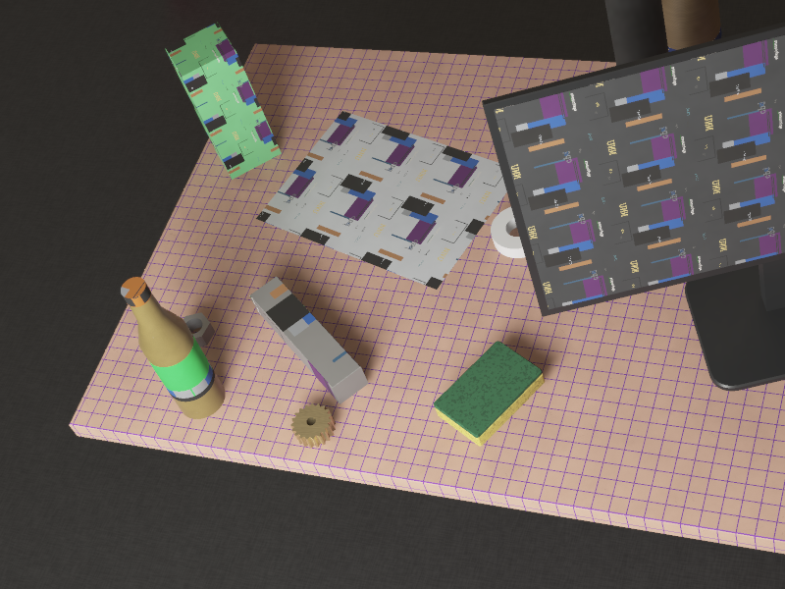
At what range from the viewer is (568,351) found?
70.39 inches

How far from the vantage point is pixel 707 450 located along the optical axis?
1.666 m

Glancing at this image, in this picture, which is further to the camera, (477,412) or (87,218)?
(87,218)

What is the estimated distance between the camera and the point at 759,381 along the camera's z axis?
5.548 feet

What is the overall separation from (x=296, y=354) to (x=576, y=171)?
0.516m

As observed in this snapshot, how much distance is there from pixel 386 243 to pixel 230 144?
269mm

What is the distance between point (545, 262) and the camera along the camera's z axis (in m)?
1.613

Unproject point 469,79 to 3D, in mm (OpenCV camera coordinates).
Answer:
(107, -298, 2100)

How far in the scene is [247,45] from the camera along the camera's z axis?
3.192 meters

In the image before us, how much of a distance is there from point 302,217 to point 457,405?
0.406 meters

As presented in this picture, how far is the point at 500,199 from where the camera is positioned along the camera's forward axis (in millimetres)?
1954

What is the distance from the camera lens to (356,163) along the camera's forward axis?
6.744 ft

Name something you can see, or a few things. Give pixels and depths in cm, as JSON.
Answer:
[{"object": "gear", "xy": [313, 425], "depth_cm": 178.9}]

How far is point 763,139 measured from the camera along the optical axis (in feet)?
4.931

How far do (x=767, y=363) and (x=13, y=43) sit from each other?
2.206 metres

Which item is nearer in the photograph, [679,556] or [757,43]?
[757,43]

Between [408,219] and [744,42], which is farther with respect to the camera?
[408,219]

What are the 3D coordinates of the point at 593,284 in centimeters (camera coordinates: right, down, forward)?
(21.8, -1.1, 165.1)
